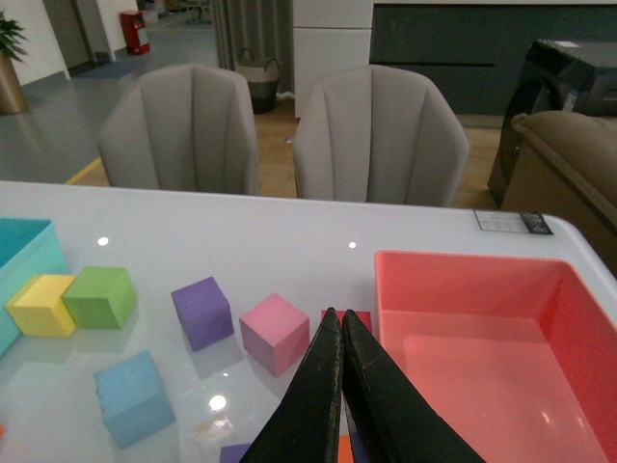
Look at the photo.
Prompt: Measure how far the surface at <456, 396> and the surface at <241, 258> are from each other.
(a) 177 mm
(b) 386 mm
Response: b

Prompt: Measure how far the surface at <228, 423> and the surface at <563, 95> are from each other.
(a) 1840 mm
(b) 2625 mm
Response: a

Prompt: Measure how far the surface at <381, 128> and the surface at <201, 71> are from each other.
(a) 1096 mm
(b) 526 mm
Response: b

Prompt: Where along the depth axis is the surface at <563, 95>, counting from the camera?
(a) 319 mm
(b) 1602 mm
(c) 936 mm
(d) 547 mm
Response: b

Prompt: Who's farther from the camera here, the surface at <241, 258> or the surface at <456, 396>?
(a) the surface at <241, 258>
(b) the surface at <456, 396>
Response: a

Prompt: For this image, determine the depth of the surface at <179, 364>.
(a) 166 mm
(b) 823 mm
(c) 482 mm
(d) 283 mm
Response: c

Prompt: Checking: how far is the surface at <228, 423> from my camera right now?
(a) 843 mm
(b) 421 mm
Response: b

